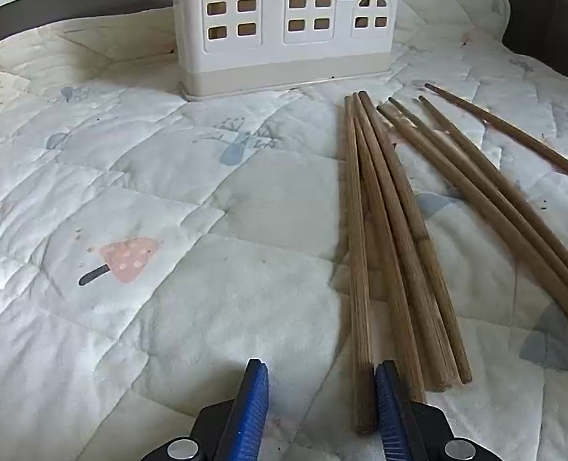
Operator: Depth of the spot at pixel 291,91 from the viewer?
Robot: 30.8 cm
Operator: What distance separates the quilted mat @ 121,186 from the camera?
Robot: 21.0 cm
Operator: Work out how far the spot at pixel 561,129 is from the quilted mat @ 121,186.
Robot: 33.9 cm
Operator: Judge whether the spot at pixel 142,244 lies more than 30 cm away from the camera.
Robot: no
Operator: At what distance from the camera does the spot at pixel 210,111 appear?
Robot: 28.0 cm
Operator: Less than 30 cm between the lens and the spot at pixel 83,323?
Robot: yes
